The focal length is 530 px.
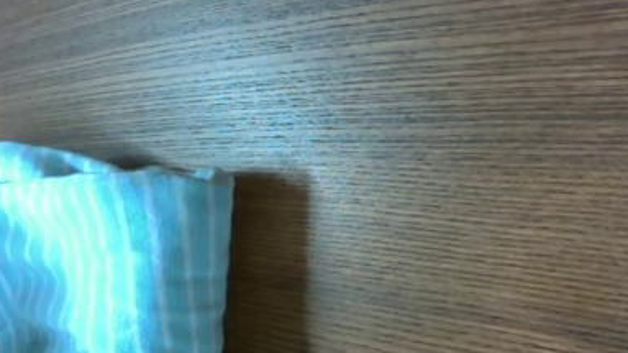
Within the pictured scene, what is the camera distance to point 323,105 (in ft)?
0.618

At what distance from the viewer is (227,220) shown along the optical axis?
0.188 metres

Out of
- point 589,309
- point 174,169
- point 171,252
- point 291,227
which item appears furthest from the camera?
point 174,169

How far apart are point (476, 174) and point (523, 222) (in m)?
0.019

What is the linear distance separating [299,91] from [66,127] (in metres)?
0.137

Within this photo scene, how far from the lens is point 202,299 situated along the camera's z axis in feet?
0.590

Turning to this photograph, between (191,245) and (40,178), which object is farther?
(40,178)

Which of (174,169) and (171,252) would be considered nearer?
(171,252)

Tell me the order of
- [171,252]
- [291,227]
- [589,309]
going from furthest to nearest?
[291,227], [171,252], [589,309]

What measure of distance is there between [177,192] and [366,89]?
7.1 cm

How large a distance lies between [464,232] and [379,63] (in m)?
0.061

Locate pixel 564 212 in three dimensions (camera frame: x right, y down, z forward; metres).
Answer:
(0.070, 0.010, 0.151)

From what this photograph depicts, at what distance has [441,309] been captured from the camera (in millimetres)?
170

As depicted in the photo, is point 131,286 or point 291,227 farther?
point 291,227

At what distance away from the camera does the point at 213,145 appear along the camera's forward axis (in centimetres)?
21.4

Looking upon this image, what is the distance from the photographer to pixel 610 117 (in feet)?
0.477

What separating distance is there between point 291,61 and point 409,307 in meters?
0.095

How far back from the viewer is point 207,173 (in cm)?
18.6

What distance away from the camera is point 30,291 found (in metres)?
0.194

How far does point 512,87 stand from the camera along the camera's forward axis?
0.157m

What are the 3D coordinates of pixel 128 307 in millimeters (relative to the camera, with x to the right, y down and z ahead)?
(-60, 43, 169)

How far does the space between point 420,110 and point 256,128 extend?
0.064m

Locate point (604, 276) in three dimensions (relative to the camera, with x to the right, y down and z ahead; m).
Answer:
(0.079, 0.027, 0.147)
